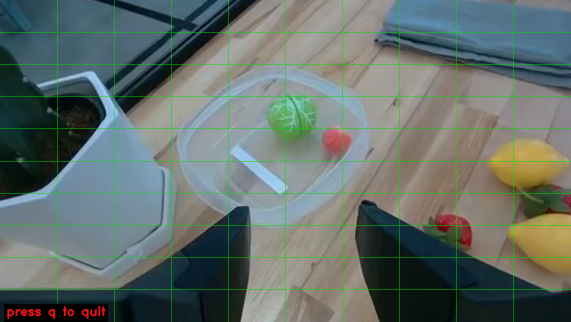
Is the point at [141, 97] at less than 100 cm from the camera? Yes.
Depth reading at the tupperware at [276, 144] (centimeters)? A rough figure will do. 39
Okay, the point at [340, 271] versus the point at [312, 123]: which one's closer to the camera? point at [340, 271]
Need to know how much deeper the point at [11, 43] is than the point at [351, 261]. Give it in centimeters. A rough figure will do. 218
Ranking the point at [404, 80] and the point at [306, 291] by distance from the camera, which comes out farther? point at [404, 80]
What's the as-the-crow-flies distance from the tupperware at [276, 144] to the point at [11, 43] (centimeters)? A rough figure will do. 303
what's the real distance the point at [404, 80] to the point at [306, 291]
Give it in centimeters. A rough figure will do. 27
